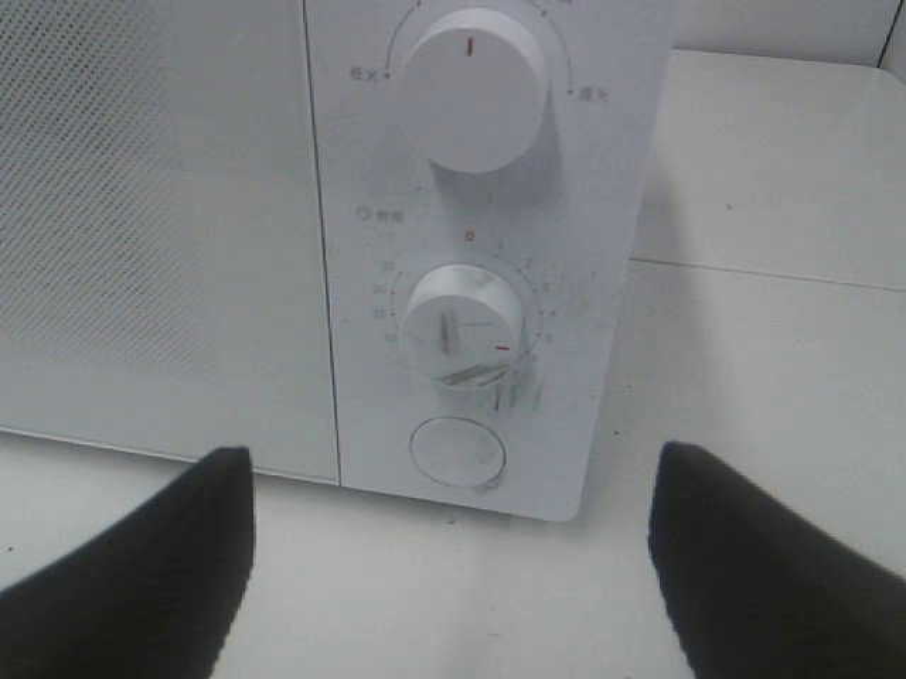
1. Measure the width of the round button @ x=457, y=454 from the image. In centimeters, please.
about 3.5 centimeters
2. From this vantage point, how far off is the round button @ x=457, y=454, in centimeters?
about 26.0 centimeters
